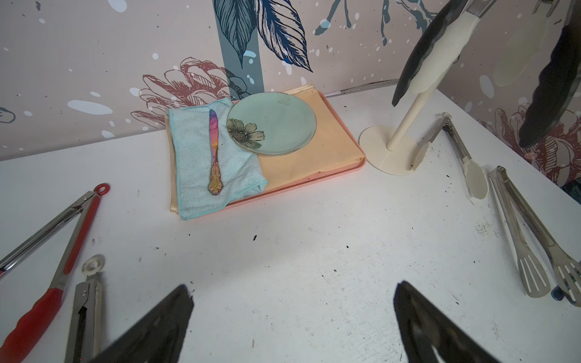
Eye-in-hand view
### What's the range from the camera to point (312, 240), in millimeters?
~336 millimeters

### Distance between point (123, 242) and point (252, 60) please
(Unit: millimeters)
~425 millimeters

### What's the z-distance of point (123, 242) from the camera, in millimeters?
~316 millimeters

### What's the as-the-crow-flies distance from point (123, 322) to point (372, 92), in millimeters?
~691 millimeters

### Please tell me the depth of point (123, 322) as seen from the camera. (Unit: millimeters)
~261 millimeters

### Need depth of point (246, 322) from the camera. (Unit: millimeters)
~269 millimeters

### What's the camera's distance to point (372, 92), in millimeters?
~590 millimeters

